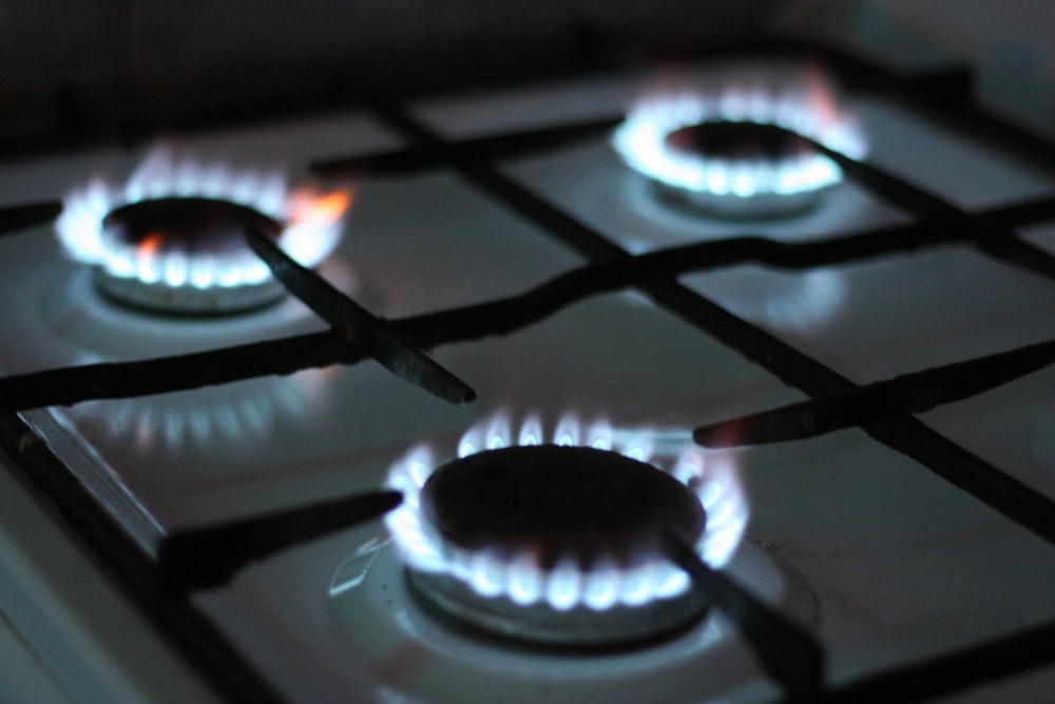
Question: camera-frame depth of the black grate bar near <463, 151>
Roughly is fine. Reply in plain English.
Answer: From the viewpoint of this photo, the black grate bar near <463, 151> is 840 millimeters away.

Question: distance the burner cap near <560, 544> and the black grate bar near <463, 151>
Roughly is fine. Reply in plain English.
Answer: The distance separating the burner cap near <560, 544> and the black grate bar near <463, 151> is roughly 278 millimeters.

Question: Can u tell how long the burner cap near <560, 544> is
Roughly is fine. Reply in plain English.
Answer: The maximum extent of the burner cap near <560, 544> is roughly 75 millimeters.

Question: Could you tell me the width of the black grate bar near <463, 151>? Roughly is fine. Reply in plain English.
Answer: Side to side, the width of the black grate bar near <463, 151> is about 9 millimeters.

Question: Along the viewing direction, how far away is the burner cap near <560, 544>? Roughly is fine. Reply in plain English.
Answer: The z-distance from the camera to the burner cap near <560, 544> is 593 millimeters.

